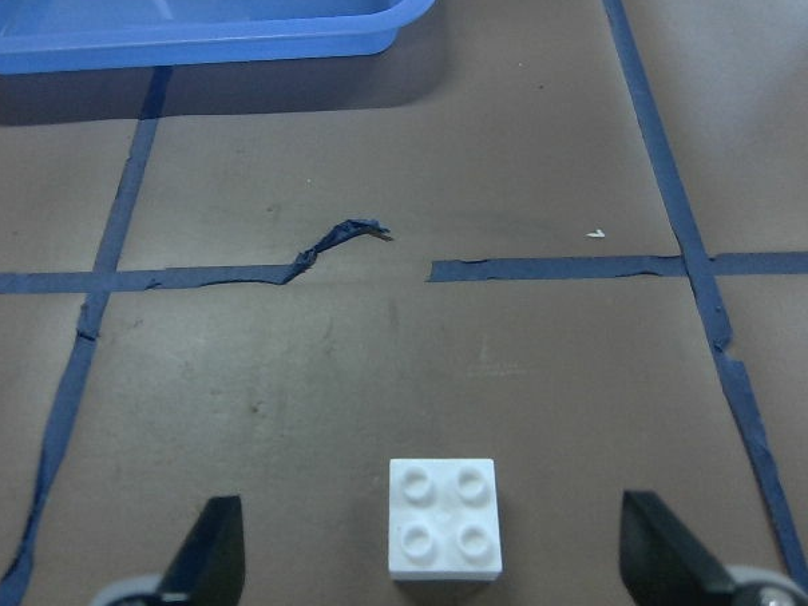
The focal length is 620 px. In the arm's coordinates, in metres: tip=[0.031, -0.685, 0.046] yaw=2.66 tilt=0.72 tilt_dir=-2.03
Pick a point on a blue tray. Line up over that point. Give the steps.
Blue tray: at (24, 18)
Where the gripper would land: (426, 529)
Offset right in the picture ≈ -0.215 m
Offset up in the picture ≈ 0.289 m
Picture right, in the arm's axes = (cos(yaw), sin(yaw)) = (cos(2.66), sin(2.66)) = (-0.886, 0.463)
Picture up, in the arm's axes = (-sin(yaw), cos(yaw)) = (-0.463, -0.886)
Move = offset right * picture right + offset up * picture up = -0.215 * (-0.886, 0.463) + 0.289 * (-0.463, -0.886) = (0.057, -0.356) m
New position = tip + move = (0.031, -0.685) + (0.057, -0.356) = (0.088, -1.041) m
Distance to move = sqrt(0.057^2 + (-0.356)^2) = 0.361 m
Lined up before moving (within 0.02 m)? 0.361 >= 0.02, so no
